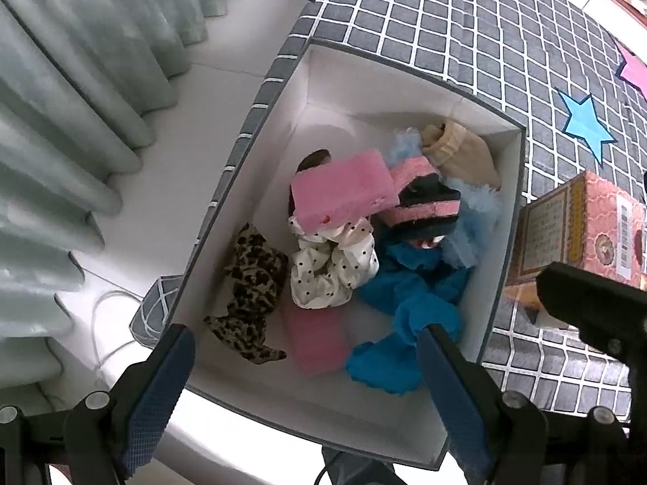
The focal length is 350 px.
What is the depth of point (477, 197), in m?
0.241
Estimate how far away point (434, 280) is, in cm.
26.6
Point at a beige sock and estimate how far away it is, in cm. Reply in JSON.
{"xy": [456, 149], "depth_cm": 26.8}
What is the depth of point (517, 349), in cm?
28.5
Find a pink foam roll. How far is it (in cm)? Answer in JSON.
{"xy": [334, 193], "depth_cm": 22.6}
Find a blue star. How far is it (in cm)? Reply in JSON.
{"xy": [585, 127], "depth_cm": 35.4}
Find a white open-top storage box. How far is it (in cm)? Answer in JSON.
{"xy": [343, 101], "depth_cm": 32.2}
